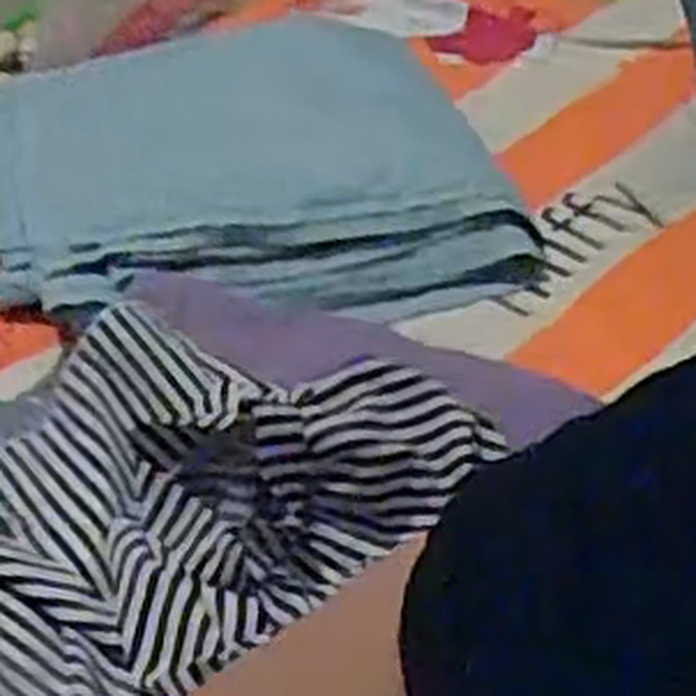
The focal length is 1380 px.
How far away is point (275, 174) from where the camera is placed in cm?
85.7

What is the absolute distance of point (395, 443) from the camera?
604 mm

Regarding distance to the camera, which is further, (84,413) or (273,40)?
(273,40)

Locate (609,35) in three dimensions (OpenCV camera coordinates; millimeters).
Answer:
(206, -243, 1106)

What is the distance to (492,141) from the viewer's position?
1.08 metres

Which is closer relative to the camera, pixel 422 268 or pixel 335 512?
pixel 335 512

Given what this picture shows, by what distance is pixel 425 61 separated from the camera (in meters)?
1.11

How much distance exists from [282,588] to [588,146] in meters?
0.60

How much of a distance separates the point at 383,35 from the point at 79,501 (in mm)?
610

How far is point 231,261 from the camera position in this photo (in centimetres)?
83.6

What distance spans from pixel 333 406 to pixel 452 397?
57 mm

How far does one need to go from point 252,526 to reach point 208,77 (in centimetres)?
45.3

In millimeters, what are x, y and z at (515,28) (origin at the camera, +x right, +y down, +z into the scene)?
(136, -257, 1148)

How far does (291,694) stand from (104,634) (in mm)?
234

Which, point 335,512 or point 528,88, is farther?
point 528,88

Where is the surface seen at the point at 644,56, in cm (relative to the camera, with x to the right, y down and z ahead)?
(22.9, -22.3, 108.3)

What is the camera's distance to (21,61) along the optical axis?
1537 mm

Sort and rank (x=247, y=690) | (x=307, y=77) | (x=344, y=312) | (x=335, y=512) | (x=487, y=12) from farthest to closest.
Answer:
1. (x=487, y=12)
2. (x=307, y=77)
3. (x=344, y=312)
4. (x=335, y=512)
5. (x=247, y=690)

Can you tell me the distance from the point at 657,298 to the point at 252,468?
35.5 cm

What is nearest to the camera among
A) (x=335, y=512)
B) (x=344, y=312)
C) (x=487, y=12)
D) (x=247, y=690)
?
(x=247, y=690)

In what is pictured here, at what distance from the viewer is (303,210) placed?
0.85m

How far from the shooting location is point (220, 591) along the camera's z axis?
560 mm

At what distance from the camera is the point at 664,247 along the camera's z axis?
86.2 cm
